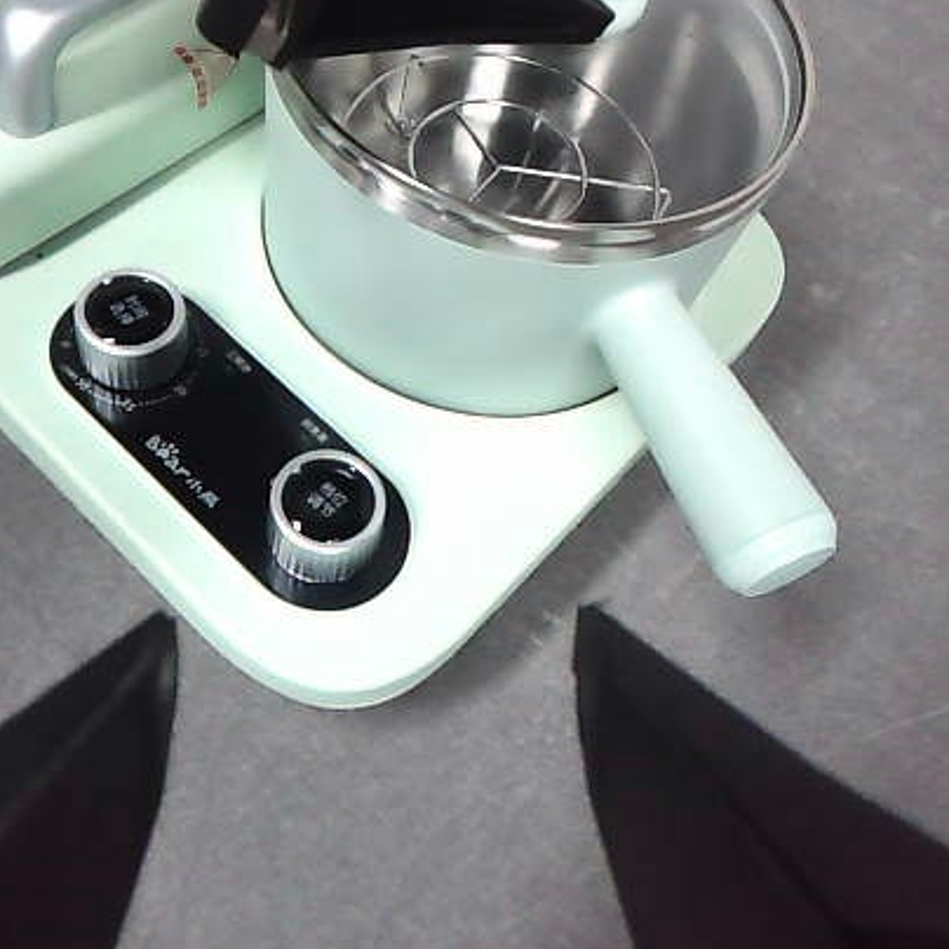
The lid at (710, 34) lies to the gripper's right.
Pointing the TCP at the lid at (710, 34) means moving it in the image up.
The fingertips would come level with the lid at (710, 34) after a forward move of 23.2cm.
